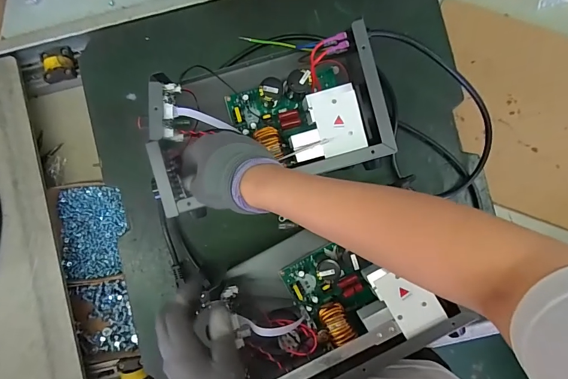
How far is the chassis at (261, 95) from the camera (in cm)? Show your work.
Endpoints: (145, 149), (381, 86)
Physical size ≈ 31.7 cm
Apparent size = √((381 − 145)² + (149 − 86)²) = 244 px
Focal length ≈ 350 px
Depth = focal length × physical size / apparent size = 350 × 31.7 / 244 = 45.5 cm
